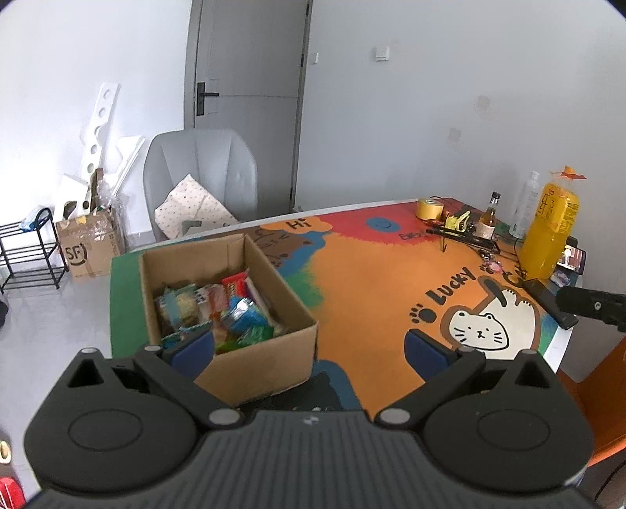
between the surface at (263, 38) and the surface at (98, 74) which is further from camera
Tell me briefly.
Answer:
Looks like the surface at (263, 38).
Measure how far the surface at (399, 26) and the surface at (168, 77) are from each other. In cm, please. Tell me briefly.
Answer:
Straight line: 139.1 centimeters.
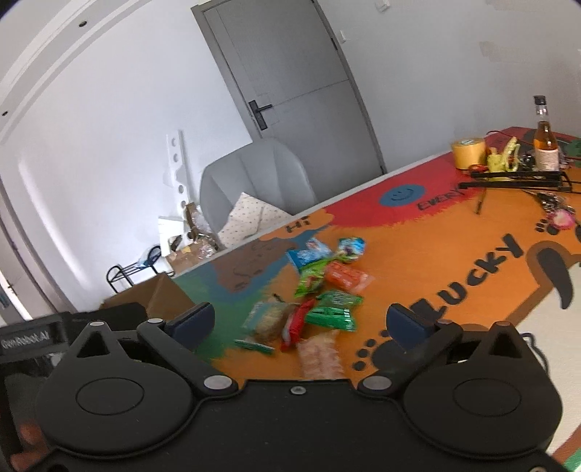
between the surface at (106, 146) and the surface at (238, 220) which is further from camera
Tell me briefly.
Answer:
Looks like the surface at (106, 146).
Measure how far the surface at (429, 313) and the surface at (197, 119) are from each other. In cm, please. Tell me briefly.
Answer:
Straight line: 194.0 centimeters.
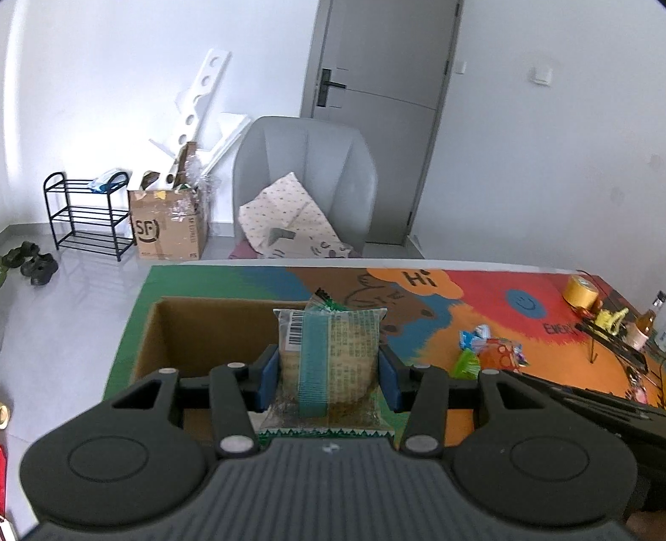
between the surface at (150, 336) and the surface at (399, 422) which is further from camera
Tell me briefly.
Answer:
Looks like the surface at (399, 422).
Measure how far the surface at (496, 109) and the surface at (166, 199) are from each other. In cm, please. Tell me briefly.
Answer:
Straight line: 172.8 centimeters.
